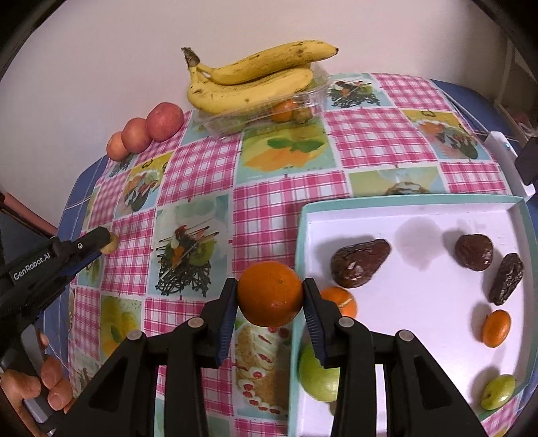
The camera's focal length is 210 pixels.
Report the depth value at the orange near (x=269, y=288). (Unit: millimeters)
About 96 mm.

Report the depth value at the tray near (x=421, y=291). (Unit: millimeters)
About 137 mm.

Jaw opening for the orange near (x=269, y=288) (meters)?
About 0.034 m.

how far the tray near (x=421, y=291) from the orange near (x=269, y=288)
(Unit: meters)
About 0.141 m.

